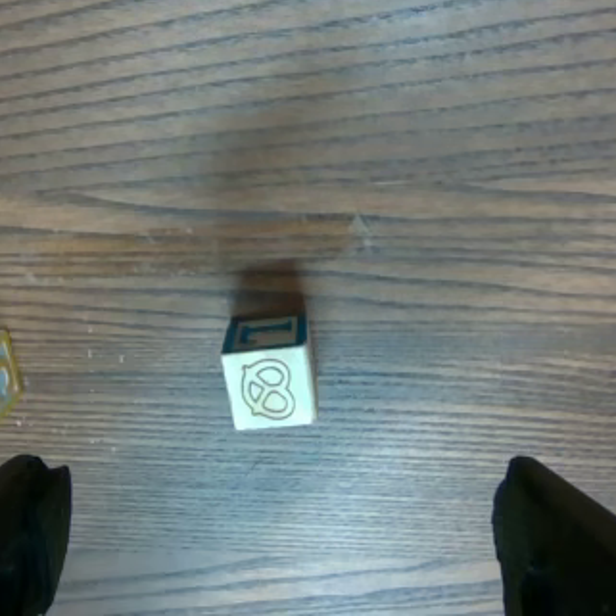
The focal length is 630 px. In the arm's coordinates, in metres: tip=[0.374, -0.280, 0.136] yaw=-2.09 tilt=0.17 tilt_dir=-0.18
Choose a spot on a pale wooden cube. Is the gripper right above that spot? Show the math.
Pale wooden cube: pixel (267, 344)
Going straight down, the gripper lands at: (279, 252)
Offset right in the picture ~ -0.003 m
Offset up in the picture ~ -0.026 m
Picture right, in the arm's axes = (cos(yaw), sin(yaw)) = (cos(-2.09), sin(-2.09)) = (-0.496, -0.868)
Picture up, in the arm's axes = (-sin(yaw), cos(yaw)) = (0.868, -0.496)
Move = offset right * picture right + offset up * picture up = -0.003 * (-0.496, -0.868) + (-0.026) * (0.868, -0.496) = (-0.021, 0.015) m
Goal = tip + move = (0.374, -0.280) + (-0.021, 0.015) = (0.353, -0.265) m
Length of the move = sqrt((-0.021)**2 + 0.015**2) = 0.026 m
Lined up (within 0.02 m)? 0.026 >= 0.02, so no
